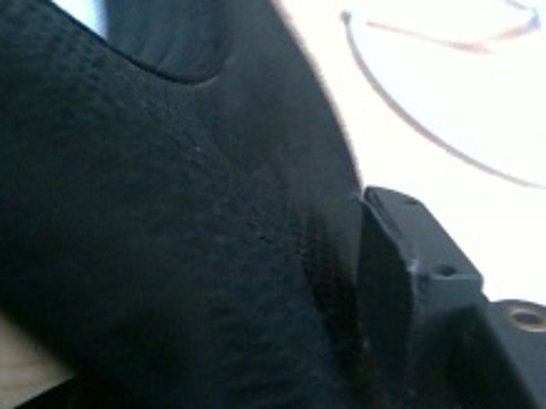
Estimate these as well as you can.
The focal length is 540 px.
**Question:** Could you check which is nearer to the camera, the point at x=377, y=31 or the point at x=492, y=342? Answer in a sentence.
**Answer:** Comparing the point at x=377, y=31 and the point at x=492, y=342, the smaller distance from the camera belongs to the point at x=492, y=342.

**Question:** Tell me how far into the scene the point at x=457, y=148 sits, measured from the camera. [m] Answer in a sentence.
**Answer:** The point at x=457, y=148 sits 0.196 meters from the camera.

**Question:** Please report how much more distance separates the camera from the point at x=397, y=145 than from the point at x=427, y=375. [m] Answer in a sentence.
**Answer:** The point at x=397, y=145 is more remote from the camera than the point at x=427, y=375 by 0.108 meters.

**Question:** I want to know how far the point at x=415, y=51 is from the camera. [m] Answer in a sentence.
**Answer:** The distance from the camera to the point at x=415, y=51 comes out to 0.227 meters.

